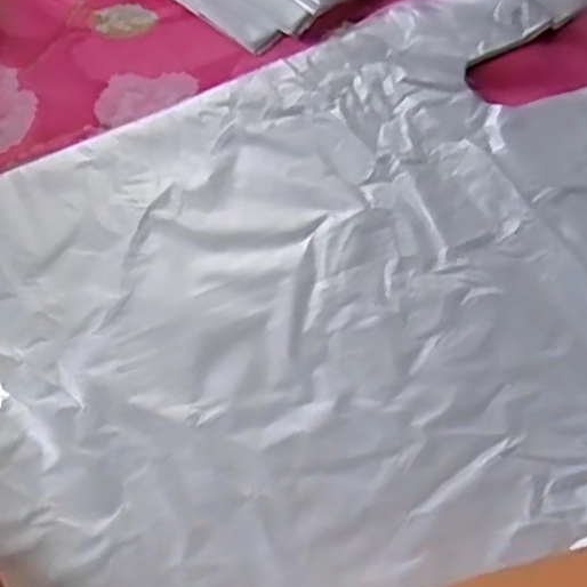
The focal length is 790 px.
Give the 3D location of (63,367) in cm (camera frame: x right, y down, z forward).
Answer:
(-10.7, 3.4, 36.3)

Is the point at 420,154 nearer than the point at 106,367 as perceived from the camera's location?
No

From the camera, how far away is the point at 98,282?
0.386m

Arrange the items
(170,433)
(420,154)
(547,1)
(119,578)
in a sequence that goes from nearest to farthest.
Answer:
(119,578) → (170,433) → (420,154) → (547,1)

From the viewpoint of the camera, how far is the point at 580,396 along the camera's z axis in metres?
0.390

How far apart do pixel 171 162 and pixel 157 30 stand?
103mm

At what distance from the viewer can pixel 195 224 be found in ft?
1.344

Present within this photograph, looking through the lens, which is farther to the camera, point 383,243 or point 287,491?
point 383,243

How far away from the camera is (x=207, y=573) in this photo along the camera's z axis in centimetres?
32.8

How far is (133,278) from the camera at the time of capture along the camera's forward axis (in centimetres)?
38.9

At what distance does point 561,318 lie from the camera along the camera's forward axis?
40.6 cm

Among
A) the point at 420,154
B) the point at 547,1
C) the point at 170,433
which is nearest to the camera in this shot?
the point at 170,433

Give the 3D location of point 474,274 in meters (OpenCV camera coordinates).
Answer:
(0.093, -0.010, 0.414)

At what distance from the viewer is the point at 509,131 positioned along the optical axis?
18.07 inches

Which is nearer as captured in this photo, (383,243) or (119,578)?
(119,578)

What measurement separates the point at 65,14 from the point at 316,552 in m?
0.342

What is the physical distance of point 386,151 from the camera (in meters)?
0.444

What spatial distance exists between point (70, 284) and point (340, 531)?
0.172m

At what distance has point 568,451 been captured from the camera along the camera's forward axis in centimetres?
37.5

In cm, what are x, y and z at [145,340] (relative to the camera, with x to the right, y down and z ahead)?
(-7.0, 2.3, 37.4)

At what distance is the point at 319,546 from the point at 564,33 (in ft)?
1.162

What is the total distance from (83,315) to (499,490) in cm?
20.8

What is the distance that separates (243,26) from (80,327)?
0.713ft
